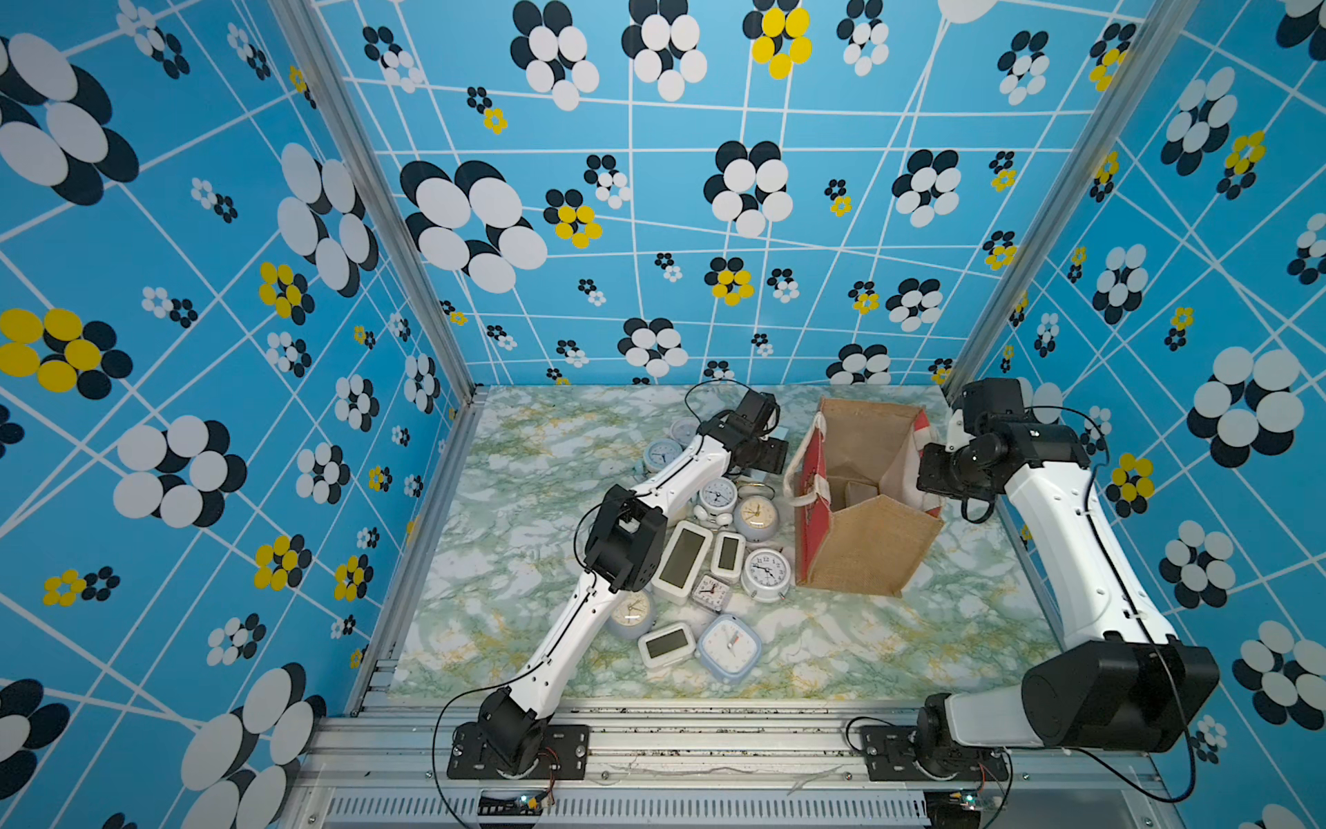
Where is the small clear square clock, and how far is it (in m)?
(713, 592), 0.888 m
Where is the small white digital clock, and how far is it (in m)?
(726, 557), 0.925 m
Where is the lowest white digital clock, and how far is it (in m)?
(673, 644), 0.830 m
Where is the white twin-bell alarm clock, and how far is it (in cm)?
(765, 575), 89.4 cm
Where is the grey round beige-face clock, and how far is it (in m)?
(757, 512), 0.967 m
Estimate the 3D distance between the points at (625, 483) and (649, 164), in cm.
60.0
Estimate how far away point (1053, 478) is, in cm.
50.4
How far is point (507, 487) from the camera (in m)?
1.053
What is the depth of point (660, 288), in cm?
106.2
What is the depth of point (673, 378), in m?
1.241
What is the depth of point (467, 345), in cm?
116.3
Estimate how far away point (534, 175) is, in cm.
88.8
